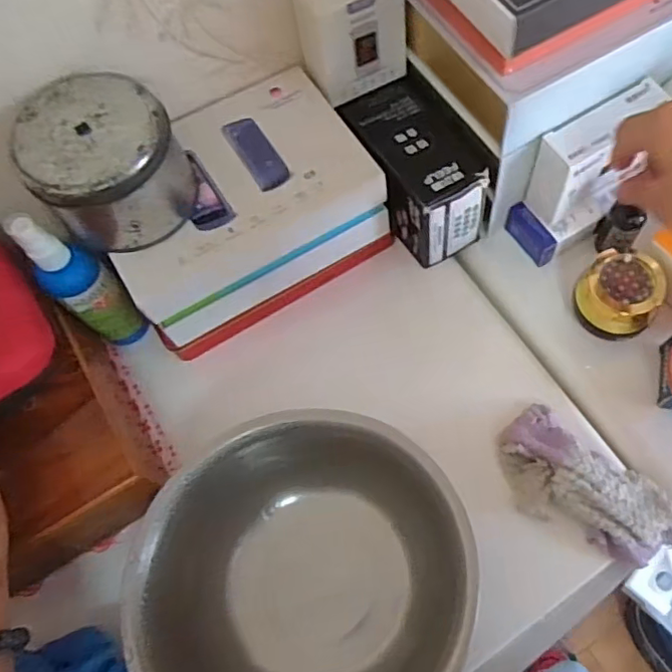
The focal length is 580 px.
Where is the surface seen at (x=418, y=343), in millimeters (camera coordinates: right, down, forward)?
(79, 8, 527)

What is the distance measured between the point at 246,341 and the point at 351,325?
0.095 meters

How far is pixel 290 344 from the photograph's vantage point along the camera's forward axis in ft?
1.775

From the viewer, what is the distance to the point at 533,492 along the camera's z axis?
0.401 meters

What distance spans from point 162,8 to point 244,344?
0.829 ft

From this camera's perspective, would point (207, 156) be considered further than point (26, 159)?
Yes

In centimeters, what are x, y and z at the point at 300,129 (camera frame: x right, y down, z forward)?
(-2.1, -15.0, 45.2)

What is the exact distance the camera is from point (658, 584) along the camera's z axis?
3.225 feet

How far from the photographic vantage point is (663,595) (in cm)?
97.1

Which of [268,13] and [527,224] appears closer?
[268,13]

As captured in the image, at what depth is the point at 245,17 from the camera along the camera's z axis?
43.5 cm

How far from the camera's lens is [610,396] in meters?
0.446

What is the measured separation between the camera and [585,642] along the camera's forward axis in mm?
1183

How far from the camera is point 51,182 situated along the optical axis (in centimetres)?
37.4

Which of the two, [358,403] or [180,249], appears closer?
[180,249]

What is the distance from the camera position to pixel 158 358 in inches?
19.86

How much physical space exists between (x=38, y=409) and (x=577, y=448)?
37.5 cm

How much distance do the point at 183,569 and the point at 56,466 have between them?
118 mm

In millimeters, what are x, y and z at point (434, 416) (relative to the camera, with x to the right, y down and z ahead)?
(84, 68, 472)

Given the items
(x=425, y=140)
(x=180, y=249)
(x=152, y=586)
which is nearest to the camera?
(x=152, y=586)

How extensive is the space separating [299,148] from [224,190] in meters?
0.063

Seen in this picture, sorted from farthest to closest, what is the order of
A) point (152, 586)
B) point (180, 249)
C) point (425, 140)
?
point (425, 140) → point (180, 249) → point (152, 586)

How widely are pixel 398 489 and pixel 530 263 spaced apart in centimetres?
24.0
